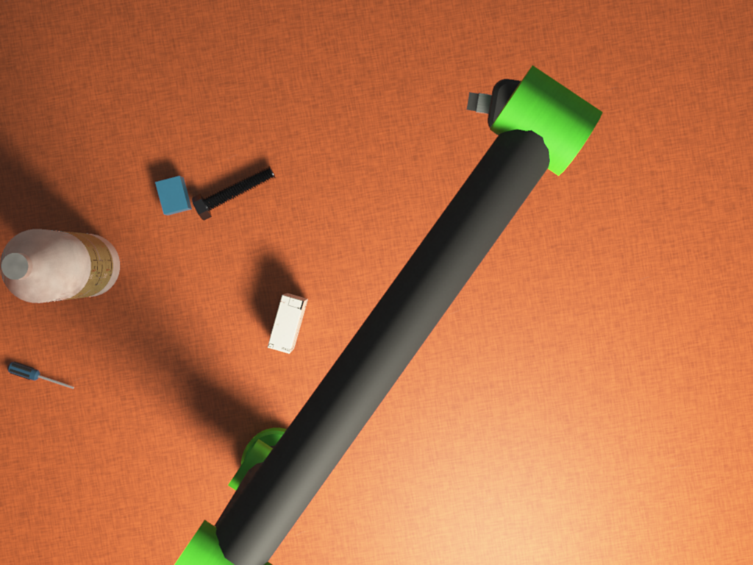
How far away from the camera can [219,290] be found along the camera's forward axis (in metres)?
1.527

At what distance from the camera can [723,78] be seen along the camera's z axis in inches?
59.88

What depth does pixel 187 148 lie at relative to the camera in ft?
4.998

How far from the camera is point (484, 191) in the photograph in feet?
3.199

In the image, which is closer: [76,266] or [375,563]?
[76,266]

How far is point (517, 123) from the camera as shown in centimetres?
98.2

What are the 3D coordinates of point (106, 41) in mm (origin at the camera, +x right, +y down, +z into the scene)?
(-377, -336, 1521)

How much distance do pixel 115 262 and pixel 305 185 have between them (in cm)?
28.3

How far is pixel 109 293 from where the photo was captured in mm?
1528

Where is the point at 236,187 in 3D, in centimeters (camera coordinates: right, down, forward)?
(-19.3, -13.2, 150.3)

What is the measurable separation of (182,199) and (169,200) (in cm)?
1.8

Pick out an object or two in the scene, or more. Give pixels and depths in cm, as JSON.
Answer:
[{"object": "bolt", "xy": [229, 193], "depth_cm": 150.3}, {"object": "screwdriver", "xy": [30, 373], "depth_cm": 151.3}]

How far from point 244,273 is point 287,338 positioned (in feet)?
0.448

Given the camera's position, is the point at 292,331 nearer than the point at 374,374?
No

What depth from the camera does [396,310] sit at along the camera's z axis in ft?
3.159

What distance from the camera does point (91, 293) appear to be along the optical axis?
1.458m

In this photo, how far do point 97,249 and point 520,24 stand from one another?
65.5 cm

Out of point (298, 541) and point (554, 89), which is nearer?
point (554, 89)
